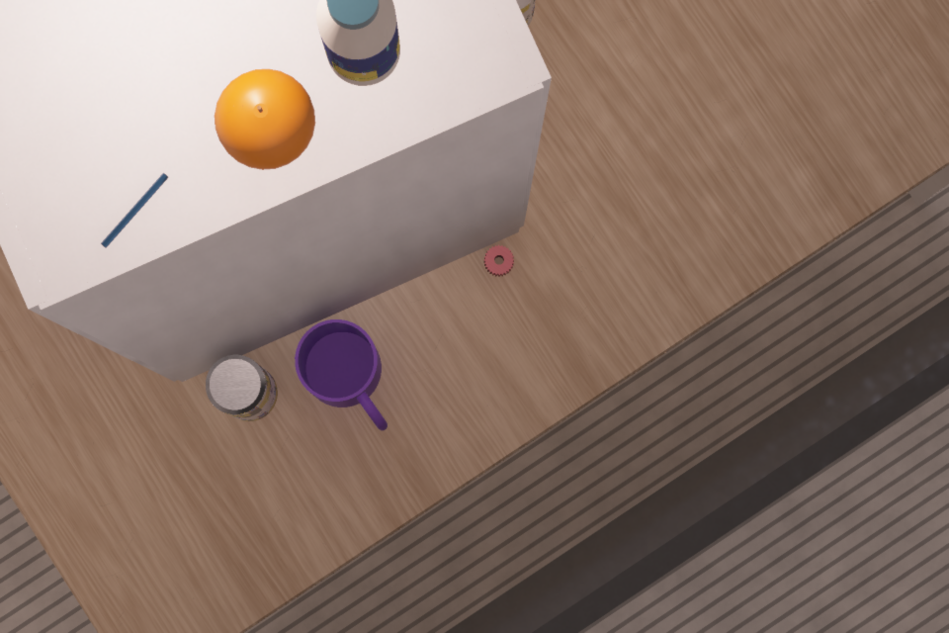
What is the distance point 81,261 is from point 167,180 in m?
0.074

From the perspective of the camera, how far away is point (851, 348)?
2878 mm

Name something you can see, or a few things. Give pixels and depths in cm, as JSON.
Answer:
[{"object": "mug", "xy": [340, 366], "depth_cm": 208.8}]

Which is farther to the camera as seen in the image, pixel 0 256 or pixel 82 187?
pixel 0 256

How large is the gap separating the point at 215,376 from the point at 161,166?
0.571 metres

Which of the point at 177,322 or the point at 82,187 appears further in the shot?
the point at 177,322

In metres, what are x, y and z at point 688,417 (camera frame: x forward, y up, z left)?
(2.869, -0.131, -0.276)

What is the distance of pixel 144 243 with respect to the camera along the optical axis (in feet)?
4.595

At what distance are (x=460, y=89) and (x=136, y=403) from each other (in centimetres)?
77.8

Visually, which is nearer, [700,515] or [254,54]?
[254,54]

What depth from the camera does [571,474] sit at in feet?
9.389

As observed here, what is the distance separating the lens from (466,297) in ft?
6.884

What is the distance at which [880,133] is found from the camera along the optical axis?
2114mm

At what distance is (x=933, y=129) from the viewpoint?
2115 mm

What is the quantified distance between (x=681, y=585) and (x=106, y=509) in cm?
99.6

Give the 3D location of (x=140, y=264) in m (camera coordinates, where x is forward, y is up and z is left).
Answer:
(1.399, 0.033, 0.210)

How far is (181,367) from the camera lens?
1.982 metres

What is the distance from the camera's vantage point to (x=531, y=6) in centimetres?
204.8
